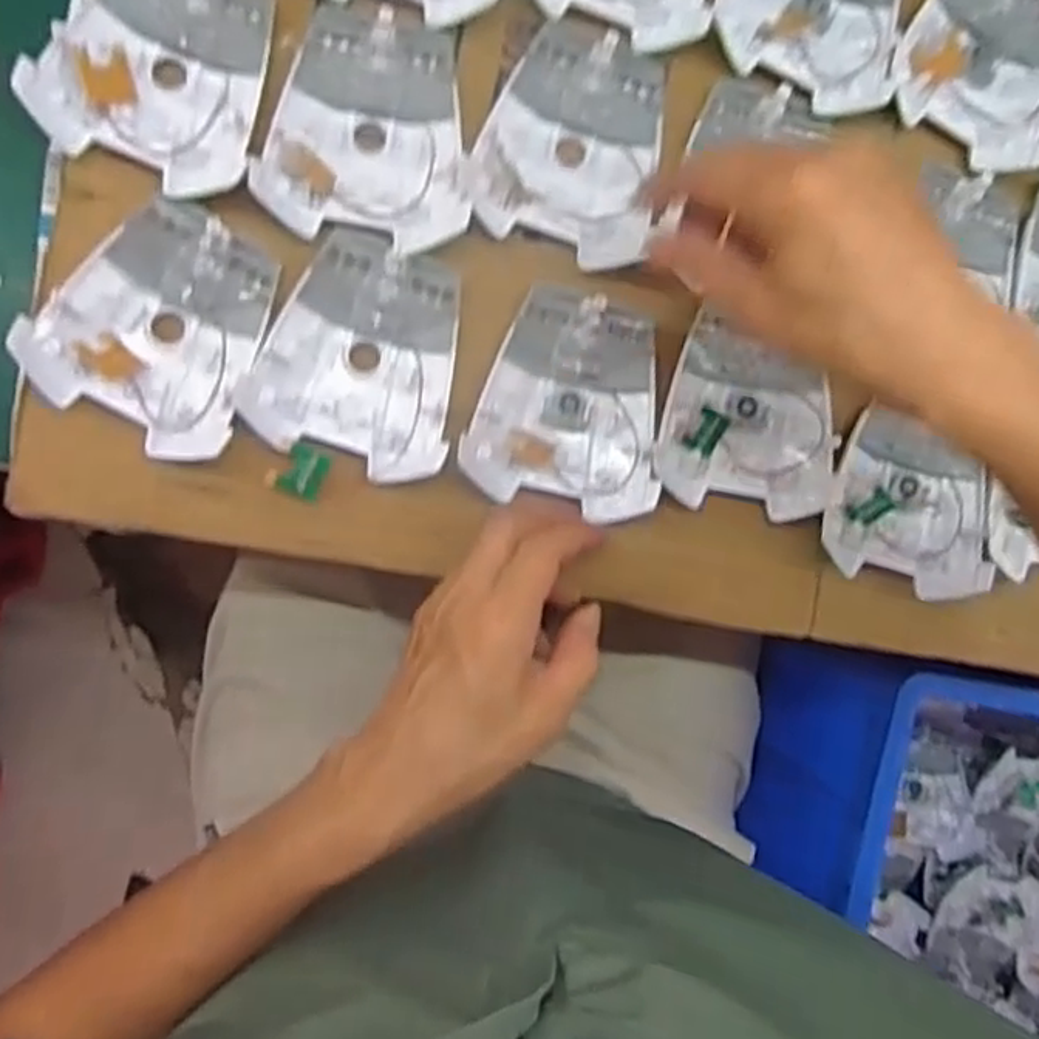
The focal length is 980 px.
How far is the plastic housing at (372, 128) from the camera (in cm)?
47.5
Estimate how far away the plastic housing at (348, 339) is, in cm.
48.1
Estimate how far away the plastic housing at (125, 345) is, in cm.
46.1
